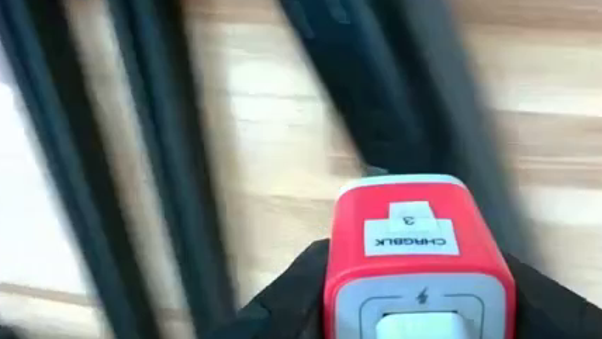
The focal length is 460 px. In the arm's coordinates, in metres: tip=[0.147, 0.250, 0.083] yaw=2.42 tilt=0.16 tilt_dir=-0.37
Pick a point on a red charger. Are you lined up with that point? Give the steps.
Red charger: at (415, 256)
Going straight down, the gripper lands at: (407, 262)
Gap right in the picture ≈ 0.003 m
Gap up in the picture ≈ 0.019 m
Picture right, in the arm's axes = (cos(yaw), sin(yaw)) = (cos(2.42), sin(2.42)) = (-0.751, 0.661)
Picture up, in the arm's axes = (-sin(yaw), cos(yaw)) = (-0.661, -0.751)
Move = gap right × picture right + gap up × picture up = 0.003 × (-0.751, 0.661) + 0.019 × (-0.661, -0.751) = (-0.015, -0.012) m
New position = tip + move = (0.147, 0.250) + (-0.015, -0.012) = (0.132, 0.238) m
Length of the move = √((-0.015)² + (-0.012)²) = 0.019 m
Lined up (within 0.02 m)? 0.019 < 0.02, so yes
